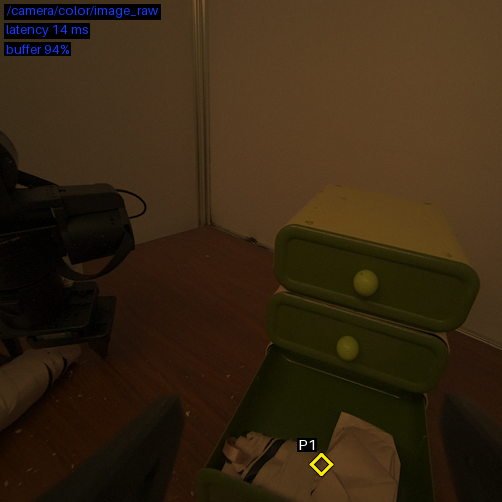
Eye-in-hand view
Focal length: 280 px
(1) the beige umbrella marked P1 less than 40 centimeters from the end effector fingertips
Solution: yes
